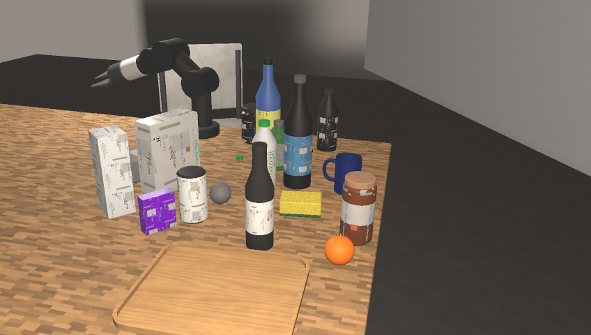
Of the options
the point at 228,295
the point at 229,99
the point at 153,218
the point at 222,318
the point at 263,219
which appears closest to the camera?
the point at 222,318

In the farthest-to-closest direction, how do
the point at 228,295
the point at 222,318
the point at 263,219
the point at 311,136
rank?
1. the point at 311,136
2. the point at 263,219
3. the point at 228,295
4. the point at 222,318

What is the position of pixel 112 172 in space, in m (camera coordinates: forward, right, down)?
(1.101, -0.415, 0.012)

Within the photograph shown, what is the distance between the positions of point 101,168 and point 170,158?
193mm

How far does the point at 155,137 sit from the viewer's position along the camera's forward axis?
1181mm

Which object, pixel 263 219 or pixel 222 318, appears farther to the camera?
pixel 263 219

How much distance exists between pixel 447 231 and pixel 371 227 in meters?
1.55

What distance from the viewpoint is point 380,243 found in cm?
233.9

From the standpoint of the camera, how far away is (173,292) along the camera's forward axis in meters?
0.89

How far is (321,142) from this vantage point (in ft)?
5.13

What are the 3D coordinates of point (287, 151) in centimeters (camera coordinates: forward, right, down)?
(127.8, -2.1, -4.1)

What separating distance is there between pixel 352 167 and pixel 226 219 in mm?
348

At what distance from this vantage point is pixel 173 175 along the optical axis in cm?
126.0

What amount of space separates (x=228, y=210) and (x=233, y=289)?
31.8cm

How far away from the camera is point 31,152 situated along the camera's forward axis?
59.07 inches

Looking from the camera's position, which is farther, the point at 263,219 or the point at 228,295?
the point at 263,219

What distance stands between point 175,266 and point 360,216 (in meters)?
0.39

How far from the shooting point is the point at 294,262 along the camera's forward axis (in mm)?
986

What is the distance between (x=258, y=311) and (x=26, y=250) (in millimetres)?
524

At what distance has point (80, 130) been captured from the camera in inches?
66.77

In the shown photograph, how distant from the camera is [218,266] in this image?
96.6 cm

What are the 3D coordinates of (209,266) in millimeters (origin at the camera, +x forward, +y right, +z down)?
(967, -172, 197)
